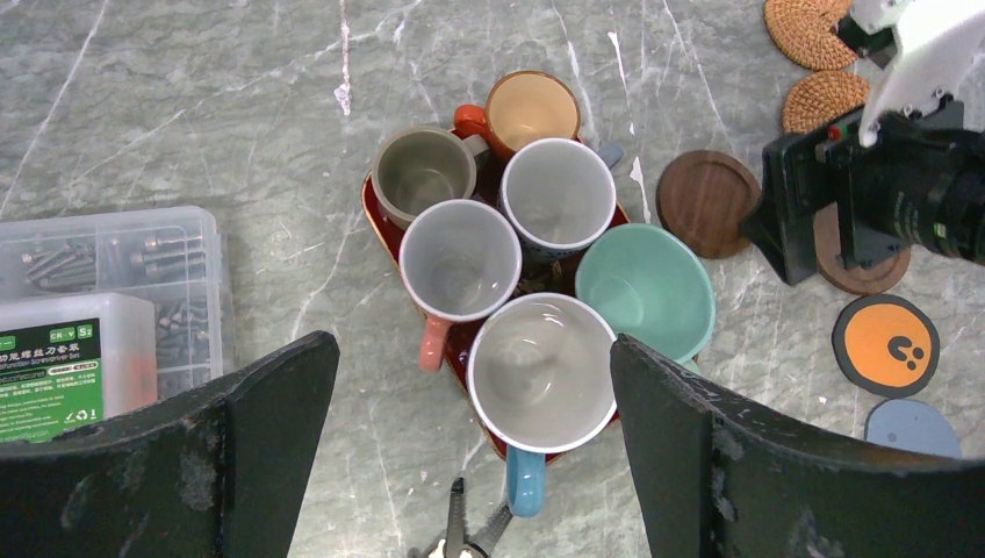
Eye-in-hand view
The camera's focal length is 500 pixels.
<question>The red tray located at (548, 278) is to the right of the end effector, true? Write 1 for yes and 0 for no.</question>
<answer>1</answer>
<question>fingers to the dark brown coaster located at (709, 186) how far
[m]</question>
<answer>0.324 m.</answer>
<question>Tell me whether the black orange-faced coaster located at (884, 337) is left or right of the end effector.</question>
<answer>Right.</answer>
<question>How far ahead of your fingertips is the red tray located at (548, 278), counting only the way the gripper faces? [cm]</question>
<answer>15.7 cm.</answer>
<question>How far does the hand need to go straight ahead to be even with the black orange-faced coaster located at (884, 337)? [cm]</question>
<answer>13.9 cm.</answer>
